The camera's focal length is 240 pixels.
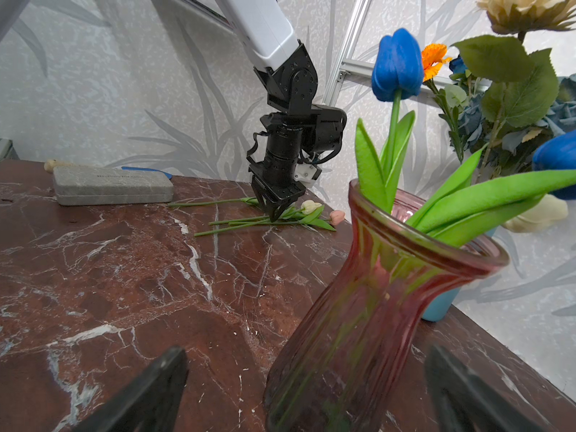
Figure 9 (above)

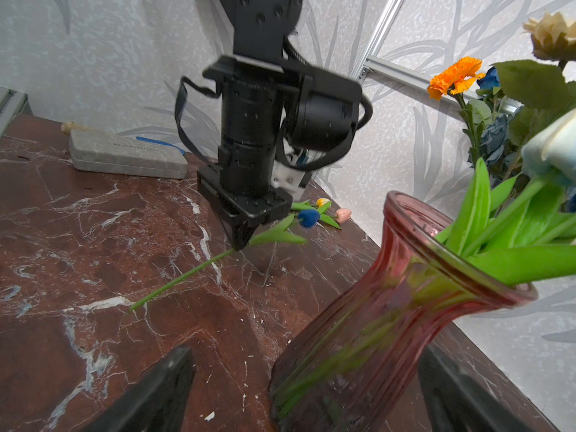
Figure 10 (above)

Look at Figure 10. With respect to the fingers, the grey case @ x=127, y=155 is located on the left.
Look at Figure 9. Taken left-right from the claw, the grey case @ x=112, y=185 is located 0.309 meters to the left.
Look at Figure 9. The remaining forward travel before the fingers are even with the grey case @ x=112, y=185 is 0.322 meters.
